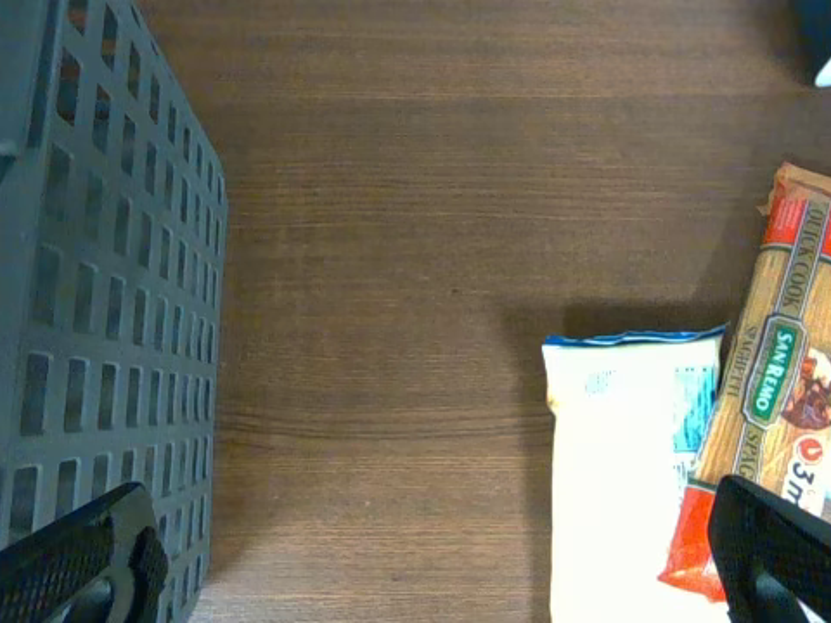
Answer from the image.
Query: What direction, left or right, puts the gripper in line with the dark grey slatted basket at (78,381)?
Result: left
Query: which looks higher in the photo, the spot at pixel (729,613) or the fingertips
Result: the fingertips
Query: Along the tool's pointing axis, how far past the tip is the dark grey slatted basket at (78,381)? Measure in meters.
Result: 0.10
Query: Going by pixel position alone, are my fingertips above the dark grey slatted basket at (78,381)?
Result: no
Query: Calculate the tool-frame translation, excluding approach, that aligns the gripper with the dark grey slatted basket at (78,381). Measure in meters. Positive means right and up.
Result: [-0.13, -0.04]
